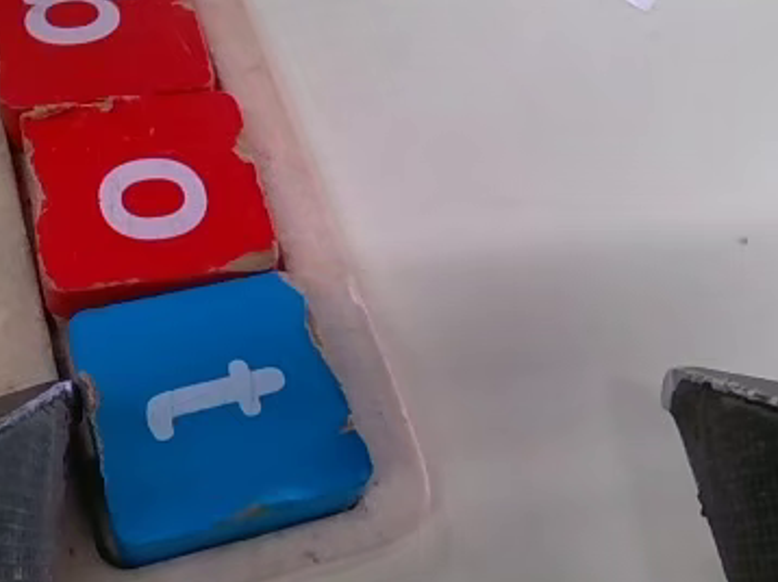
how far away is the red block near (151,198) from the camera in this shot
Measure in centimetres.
11.5 cm.
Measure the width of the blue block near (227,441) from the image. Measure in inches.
1.2 in.
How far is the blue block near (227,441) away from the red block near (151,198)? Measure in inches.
1.4 in.
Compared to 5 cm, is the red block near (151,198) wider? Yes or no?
No.
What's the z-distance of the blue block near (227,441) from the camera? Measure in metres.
0.101 m.
